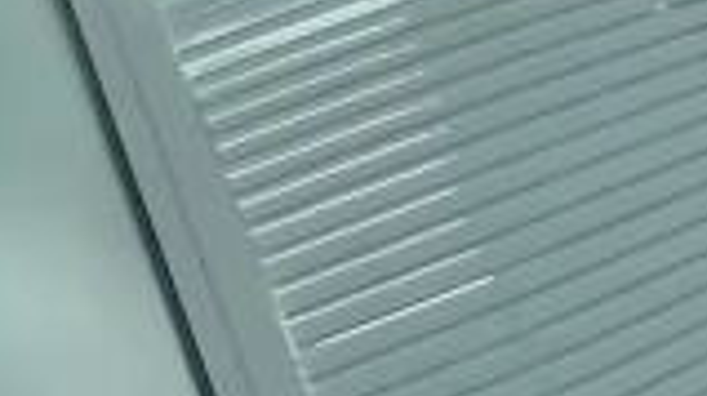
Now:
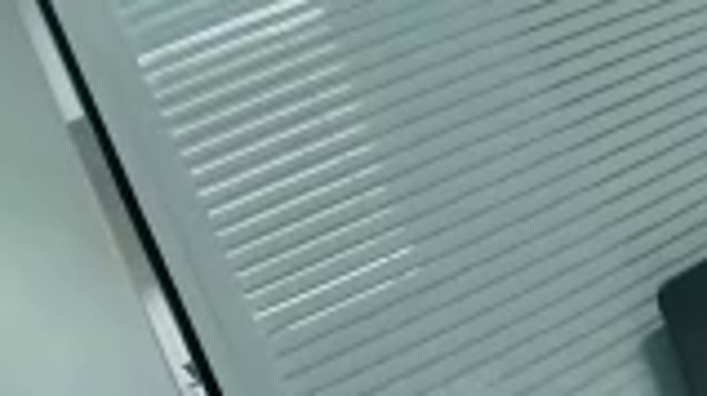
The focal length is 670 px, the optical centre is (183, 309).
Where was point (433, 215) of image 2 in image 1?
[560, 221]
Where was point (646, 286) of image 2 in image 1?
out of view
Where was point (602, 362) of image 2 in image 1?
out of view
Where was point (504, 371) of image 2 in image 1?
out of view
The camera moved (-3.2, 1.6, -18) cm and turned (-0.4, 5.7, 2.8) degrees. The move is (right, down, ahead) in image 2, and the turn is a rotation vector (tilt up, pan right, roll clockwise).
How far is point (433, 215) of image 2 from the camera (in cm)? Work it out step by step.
Match in image 1: (560, 221)
Lens distortion: too large to triangulate
Depth by eye ≈ 61.8 cm
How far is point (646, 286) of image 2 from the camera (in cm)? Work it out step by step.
Match in image 1: out of view, so can't triangulate
Depth by eye ≈ 61.3 cm
